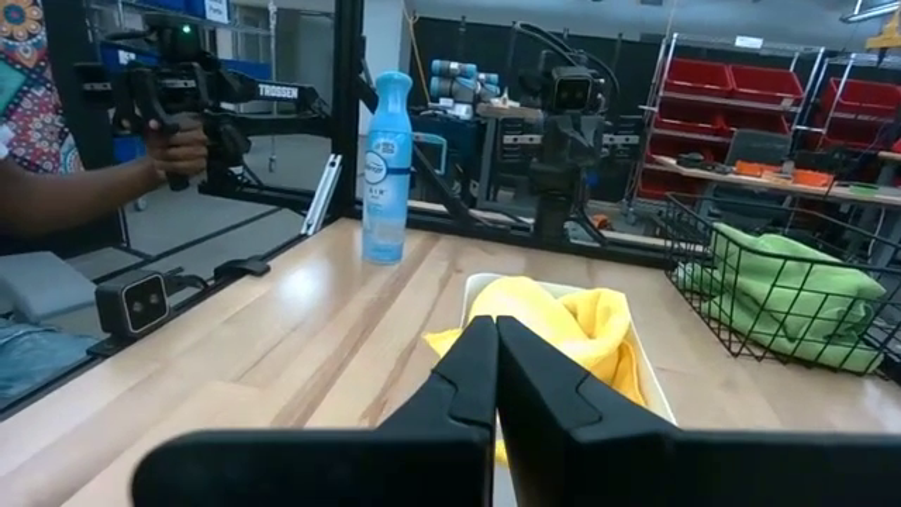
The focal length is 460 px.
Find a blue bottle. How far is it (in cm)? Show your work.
Pixel: (389, 149)
Edge pixels: (379, 262), (395, 72)
Apparent span = sqrt((395 - 379)**2 + (262 - 72)**2) = 191 px
Real span ~ 23.8 cm
Distance = focal length * real span / apparent span = 460 * 23.8 / 191 = 57.3 cm
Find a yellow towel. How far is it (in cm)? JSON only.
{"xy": [583, 321], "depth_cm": 36.8}
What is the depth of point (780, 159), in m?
3.187
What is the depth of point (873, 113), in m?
3.475
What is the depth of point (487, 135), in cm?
265.8
